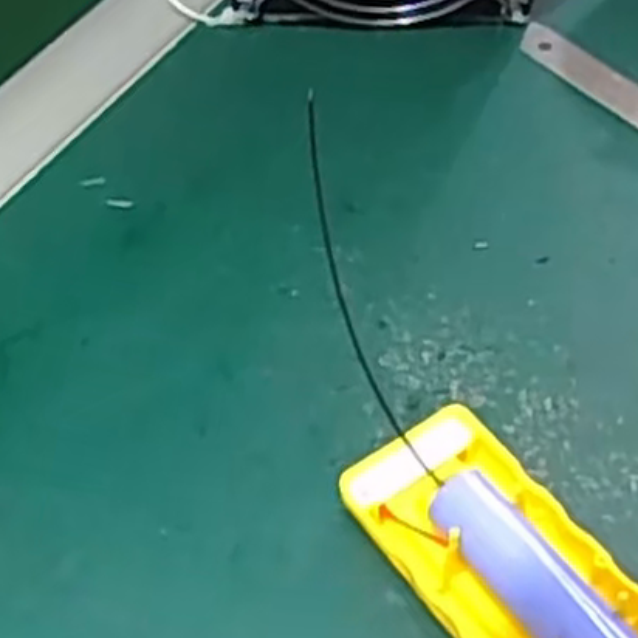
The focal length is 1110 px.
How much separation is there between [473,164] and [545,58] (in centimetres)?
6.4

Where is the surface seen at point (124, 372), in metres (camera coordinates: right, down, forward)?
(-0.060, 0.016, 0.345)

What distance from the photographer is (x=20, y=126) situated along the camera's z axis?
413mm

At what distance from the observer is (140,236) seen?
0.372m

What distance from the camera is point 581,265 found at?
361 millimetres

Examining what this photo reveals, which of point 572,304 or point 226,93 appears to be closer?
point 572,304

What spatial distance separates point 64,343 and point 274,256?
73 millimetres

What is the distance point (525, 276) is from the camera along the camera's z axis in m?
0.360

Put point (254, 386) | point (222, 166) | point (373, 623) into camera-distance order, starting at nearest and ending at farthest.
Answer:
1. point (373, 623)
2. point (254, 386)
3. point (222, 166)

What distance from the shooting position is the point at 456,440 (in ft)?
1.015

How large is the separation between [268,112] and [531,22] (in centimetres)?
11.2

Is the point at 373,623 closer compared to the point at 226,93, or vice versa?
the point at 373,623

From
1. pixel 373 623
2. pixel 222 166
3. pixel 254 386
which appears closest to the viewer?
pixel 373 623

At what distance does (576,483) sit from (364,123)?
16.1 centimetres

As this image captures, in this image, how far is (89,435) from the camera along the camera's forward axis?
1.091ft

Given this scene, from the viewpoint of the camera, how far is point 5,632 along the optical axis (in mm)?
297

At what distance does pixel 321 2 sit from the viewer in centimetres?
42.7

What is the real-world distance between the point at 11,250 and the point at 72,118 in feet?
0.235

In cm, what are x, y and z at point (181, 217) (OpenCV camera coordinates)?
(-4.7, -3.5, 37.6)

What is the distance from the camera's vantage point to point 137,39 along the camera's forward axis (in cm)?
43.7

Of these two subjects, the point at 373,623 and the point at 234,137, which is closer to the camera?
the point at 373,623

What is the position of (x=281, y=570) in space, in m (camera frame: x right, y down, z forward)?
(-0.010, 0.066, 0.303)

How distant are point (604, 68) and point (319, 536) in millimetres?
218
